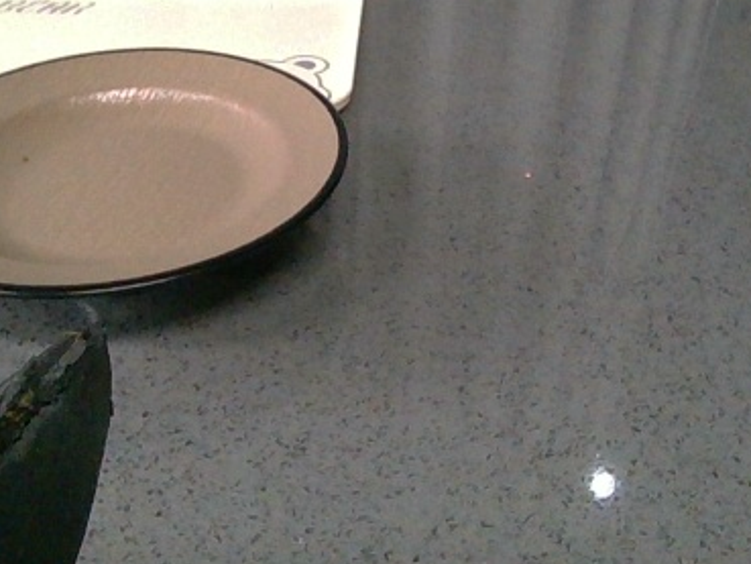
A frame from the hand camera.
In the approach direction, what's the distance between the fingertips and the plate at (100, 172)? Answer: 28.8 cm
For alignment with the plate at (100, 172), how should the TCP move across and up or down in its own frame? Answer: left: 14.2 cm and down: 14.2 cm
